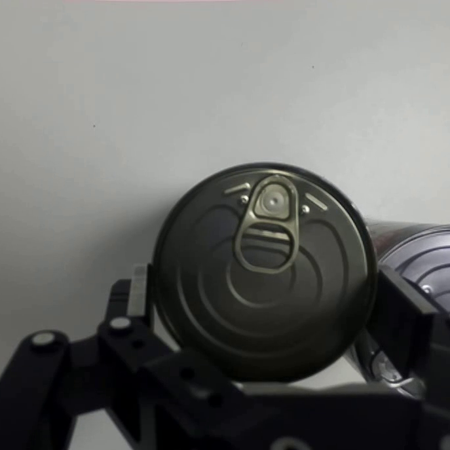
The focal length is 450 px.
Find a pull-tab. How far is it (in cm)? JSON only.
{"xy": [270, 215], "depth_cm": 14.6}
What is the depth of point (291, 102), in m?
0.260
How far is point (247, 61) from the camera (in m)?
0.260
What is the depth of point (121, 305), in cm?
13.4
